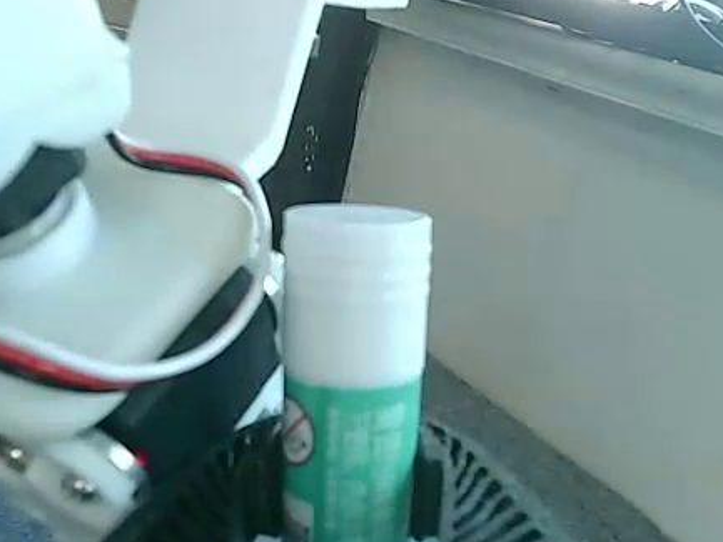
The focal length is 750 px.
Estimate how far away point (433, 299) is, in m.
0.636
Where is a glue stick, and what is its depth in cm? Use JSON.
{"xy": [358, 259], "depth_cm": 10.2}
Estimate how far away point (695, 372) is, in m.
0.455
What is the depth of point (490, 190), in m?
0.572
